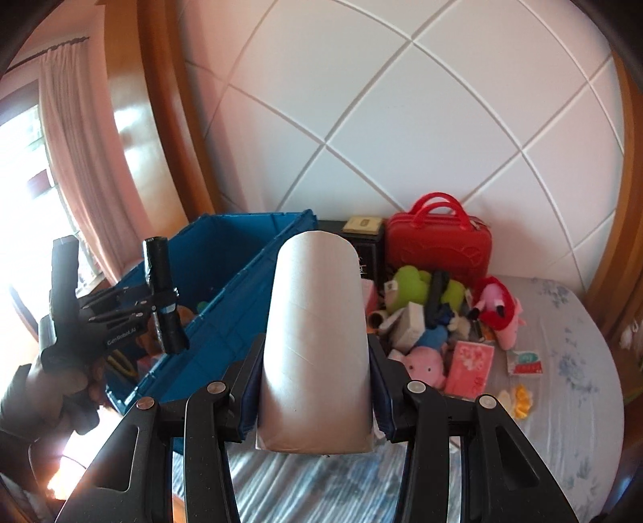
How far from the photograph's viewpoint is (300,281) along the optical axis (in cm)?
10.8

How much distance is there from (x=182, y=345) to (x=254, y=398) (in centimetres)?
24.3

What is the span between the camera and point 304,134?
67.6 centimetres

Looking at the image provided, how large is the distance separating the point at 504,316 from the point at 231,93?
100.9 cm

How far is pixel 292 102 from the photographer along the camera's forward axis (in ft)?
2.029

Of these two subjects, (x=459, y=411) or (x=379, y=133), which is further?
(x=379, y=133)

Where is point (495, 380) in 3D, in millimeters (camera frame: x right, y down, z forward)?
(424, 249, 433)

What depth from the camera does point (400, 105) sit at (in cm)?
52.8

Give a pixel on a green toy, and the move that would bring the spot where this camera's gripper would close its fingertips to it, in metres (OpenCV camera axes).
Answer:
(410, 283), offset (0.219, -0.017, 0.422)

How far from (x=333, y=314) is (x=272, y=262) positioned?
0.376 metres

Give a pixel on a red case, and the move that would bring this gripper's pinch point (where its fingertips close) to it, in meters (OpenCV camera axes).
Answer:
(438, 241), offset (0.303, -0.120, 0.434)

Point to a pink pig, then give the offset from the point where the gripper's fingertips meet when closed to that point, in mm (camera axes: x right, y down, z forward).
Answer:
(425,364), offset (220, 145, 314)

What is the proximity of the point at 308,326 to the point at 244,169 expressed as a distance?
0.874 m

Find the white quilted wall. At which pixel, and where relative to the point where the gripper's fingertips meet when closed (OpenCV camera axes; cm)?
(402, 100), offset (23.1, -50.8, 38.8)

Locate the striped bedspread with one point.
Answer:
(562, 362)

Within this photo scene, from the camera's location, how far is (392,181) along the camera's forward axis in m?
0.680

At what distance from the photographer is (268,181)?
823 mm

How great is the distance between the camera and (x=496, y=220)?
2.002 ft

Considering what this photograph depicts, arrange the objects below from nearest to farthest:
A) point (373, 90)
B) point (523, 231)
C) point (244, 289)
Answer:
point (244, 289)
point (373, 90)
point (523, 231)

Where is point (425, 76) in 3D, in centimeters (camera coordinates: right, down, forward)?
(28.7, -52.3, 44.7)

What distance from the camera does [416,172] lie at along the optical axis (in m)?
0.633

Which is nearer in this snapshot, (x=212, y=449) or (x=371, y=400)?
(x=212, y=449)

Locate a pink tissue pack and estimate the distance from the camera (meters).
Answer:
(472, 367), 0.409 meters
